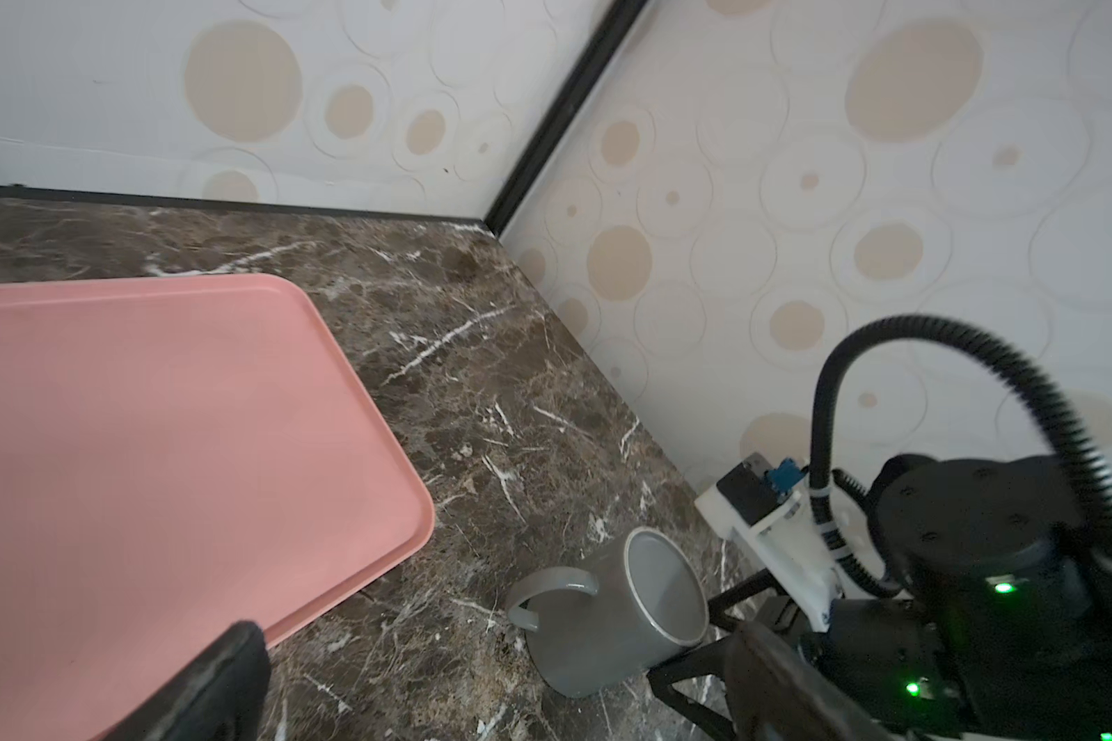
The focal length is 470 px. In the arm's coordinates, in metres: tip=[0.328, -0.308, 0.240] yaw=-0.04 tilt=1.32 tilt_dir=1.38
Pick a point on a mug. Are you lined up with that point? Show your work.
Mug: at (607, 617)
Going straight down, the gripper lands: below the image
Offset right in the image ≈ 0.173 m
Offset up in the image ≈ 0.089 m
Image right, in the arm's axes = (cos(yaw), sin(yaw)) = (cos(-0.04), sin(-0.04)) = (0.999, -0.040)
Image up, in the arm's axes = (-sin(yaw), cos(yaw)) = (0.040, 0.999)
Move = offset right × image right + offset up × image up = 0.173 × (0.999, -0.040) + 0.089 × (0.040, 0.999) = (0.176, 0.082) m
Goal = tip + move = (0.328, -0.308) + (0.176, 0.082) = (0.504, -0.226) m
Length of the move = √(0.176² + 0.082²) = 0.194 m
Lined up (within 0.02 m)? 0.194 ≥ 0.02, so no
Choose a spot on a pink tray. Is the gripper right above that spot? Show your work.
Pink tray: at (124, 469)
Going straight down, the gripper lands: below the image
Offset right in the image ≈ -0.125 m
Offset up in the image ≈ 0.139 m
Image right, in the arm's axes = (cos(yaw), sin(yaw)) = (cos(-0.04), sin(-0.04)) = (0.999, -0.040)
Image up, in the arm's axes = (-sin(yaw), cos(yaw)) = (0.040, 0.999)
Move = offset right × image right + offset up × image up = -0.125 × (0.999, -0.040) + 0.139 × (0.040, 0.999) = (-0.119, 0.144) m
Goal = tip + move = (0.328, -0.308) + (-0.119, 0.144) = (0.209, -0.164) m
Length of the move = √((-0.119)² + 0.144²) = 0.187 m
Lined up (within 0.02 m)? 0.187 ≥ 0.02, so no
